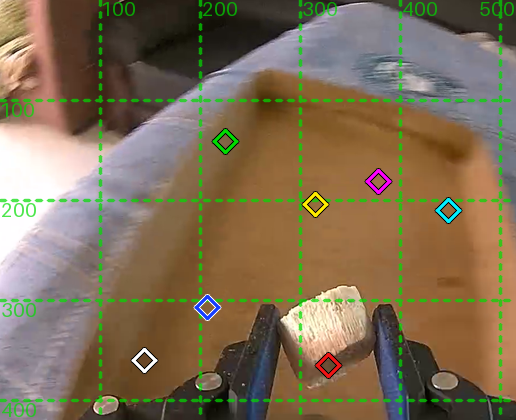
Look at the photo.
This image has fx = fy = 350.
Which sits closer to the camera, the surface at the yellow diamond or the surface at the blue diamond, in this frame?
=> For the surface at the yellow diamond versus the surface at the blue diamond, closer to the camera is the surface at the blue diamond.
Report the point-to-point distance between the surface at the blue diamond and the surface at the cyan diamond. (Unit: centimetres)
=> The distance separating the surface at the blue diamond and the surface at the cyan diamond is roughly 18.8 cm.
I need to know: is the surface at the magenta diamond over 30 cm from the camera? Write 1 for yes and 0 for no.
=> 0
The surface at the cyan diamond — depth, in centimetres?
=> From the lens, the surface at the cyan diamond is about 23.8 cm away.
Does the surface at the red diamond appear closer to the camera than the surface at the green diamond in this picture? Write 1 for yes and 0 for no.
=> 1
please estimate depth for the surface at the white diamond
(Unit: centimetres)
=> The range from the camera to the surface at the white diamond is 15.4 cm.
